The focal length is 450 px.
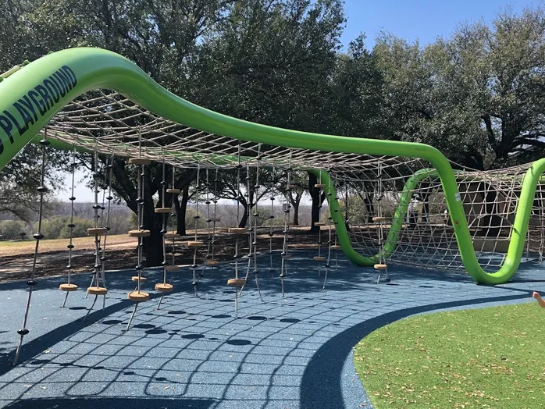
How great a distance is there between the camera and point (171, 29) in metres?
10.1

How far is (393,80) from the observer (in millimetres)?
17199

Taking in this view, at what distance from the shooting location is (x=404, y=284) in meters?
9.81

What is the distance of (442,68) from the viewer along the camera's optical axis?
16971mm

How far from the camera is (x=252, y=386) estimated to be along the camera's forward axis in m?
4.16

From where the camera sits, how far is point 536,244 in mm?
16361

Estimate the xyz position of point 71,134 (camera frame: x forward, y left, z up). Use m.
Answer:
(5.84, 2.61, 0.91)

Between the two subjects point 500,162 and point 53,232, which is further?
point 53,232

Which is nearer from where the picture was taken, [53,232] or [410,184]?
[410,184]

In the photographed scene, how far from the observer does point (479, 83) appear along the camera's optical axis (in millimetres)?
16507

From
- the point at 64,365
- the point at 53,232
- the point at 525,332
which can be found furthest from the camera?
the point at 53,232

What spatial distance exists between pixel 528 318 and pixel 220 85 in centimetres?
758

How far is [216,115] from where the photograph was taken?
5.14 m

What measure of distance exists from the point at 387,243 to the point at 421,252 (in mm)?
6282

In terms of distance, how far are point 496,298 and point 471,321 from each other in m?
2.05

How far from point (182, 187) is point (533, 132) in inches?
581

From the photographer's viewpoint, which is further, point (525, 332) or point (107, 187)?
point (107, 187)

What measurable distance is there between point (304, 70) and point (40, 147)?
6.92 metres

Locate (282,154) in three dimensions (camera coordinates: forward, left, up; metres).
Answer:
(8.85, -0.19, 0.98)

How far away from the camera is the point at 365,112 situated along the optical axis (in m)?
14.8

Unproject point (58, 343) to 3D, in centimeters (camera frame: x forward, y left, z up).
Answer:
(543, 255, -165)

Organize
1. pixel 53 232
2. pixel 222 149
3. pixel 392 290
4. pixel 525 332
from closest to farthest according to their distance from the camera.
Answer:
pixel 525 332, pixel 222 149, pixel 392 290, pixel 53 232

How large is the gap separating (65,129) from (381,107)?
12953mm
